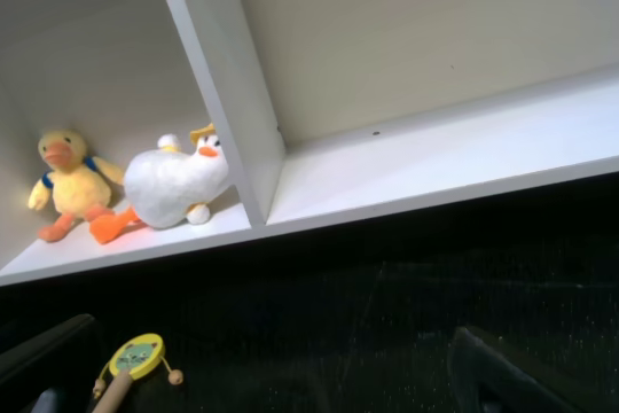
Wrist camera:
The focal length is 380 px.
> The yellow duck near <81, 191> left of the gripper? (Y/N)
Y
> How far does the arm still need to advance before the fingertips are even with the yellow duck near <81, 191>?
32.5cm
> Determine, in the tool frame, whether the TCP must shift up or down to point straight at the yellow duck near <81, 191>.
down
